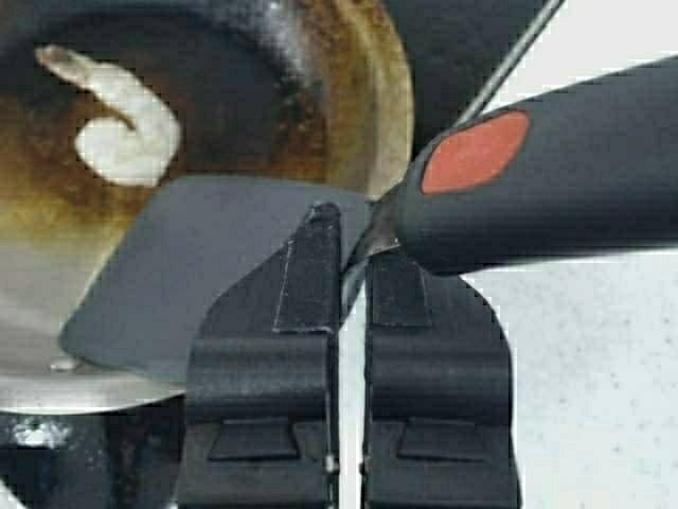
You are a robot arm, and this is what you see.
I need the actual distance from point <537, 457> to point <331, 164>, not the on-screen one.
=> 125 mm.
If I'm looking through this camera, how far away is the grey spatula @ <202, 277>?
=> 214 mm.
How far is it from point <37, 340> over to the grey spatula @ <202, 277>?
=> 56 mm.
Could you check if point <352, 42> is closer to the camera than 600 mm? (yes/no)
=> Yes.
camera to point <119, 54> distance pls
=> 280 mm.
In terms of distance to the camera, which is greater: point <37, 340> or point <331, 164>?
=> Point <331, 164>.
